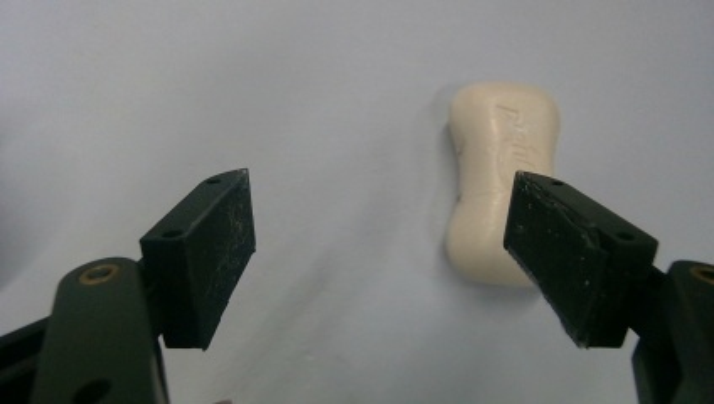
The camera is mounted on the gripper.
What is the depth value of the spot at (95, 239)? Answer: 0.169 meters.
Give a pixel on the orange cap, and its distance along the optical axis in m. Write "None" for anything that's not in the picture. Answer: None
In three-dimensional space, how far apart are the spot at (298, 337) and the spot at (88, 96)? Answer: 0.164 meters.
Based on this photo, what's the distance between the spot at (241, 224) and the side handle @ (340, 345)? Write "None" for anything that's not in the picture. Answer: None
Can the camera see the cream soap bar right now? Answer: Yes.
